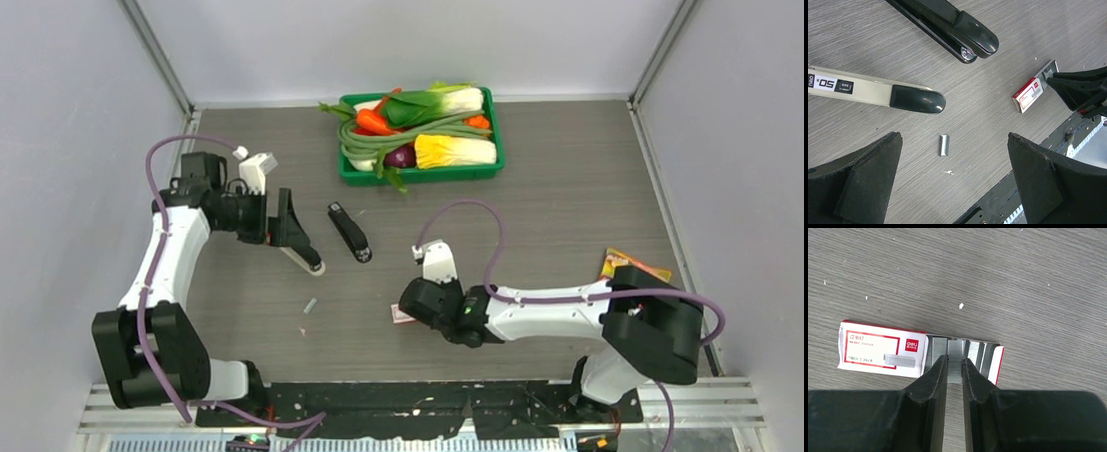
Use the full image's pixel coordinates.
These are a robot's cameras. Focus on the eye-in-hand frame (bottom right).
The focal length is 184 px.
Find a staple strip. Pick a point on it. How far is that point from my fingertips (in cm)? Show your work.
Where the fingertips would meet: pixel (954, 361), depth ≈ 14.9 cm
Staple strip: pixel (955, 350), depth ≈ 14.6 cm
Ahead = object depth − fingertip depth = 14.6 − 14.9 = -0.3 cm
Right of the fingertips ≈ 0.1 cm
Down from the fingertips ≈ -0.9 cm
Straight-line distance = √(ahead² + right² + down²) = √((-0.3)² + 0.1² + (-0.9)²) = 1.0 cm
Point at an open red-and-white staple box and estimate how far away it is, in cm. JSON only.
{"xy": [878, 350], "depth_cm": 14.7}
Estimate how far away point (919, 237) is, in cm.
15.1
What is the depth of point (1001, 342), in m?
0.167
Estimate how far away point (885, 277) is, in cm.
15.2
